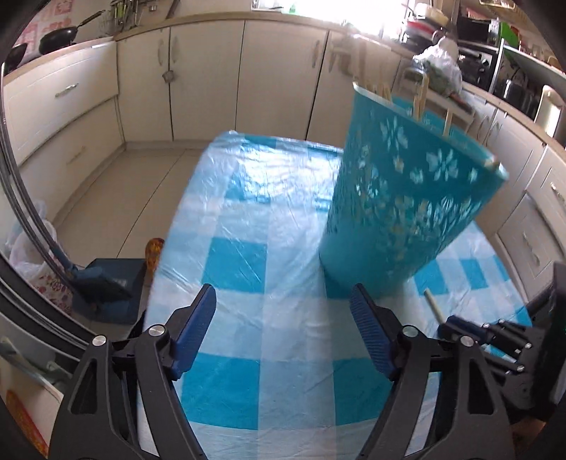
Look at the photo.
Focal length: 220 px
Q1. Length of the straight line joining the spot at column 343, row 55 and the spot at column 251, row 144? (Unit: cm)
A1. Approximately 75.6 centimeters.

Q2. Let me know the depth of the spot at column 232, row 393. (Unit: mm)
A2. I'd estimate 117 millimeters.

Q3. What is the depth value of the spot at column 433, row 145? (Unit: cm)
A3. The depth is 7.7 centimeters.

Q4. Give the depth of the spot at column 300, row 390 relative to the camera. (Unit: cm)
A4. Depth: 12.6 centimeters.

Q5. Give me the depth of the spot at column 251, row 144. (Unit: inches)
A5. Estimated at 13.4 inches.

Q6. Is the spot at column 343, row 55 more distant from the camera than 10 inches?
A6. yes

